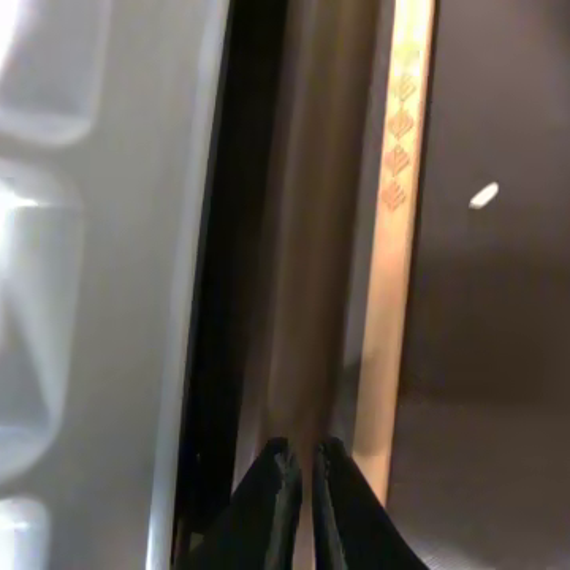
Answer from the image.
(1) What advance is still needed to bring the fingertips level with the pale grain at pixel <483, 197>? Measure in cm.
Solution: 2.2 cm
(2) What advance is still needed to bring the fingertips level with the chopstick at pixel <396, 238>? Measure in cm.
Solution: 2.3 cm
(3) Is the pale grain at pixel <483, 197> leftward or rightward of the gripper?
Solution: right
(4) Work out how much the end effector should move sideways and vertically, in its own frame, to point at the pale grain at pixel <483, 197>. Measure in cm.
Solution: right 3.5 cm / up 4.5 cm
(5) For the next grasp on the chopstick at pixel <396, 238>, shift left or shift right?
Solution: right
